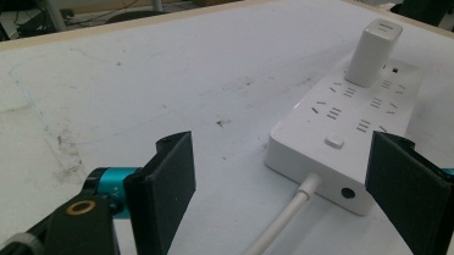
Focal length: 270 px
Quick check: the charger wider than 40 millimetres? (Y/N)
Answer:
N
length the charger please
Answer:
64 millimetres
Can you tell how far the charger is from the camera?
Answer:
233 millimetres
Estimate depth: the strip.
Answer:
211 millimetres
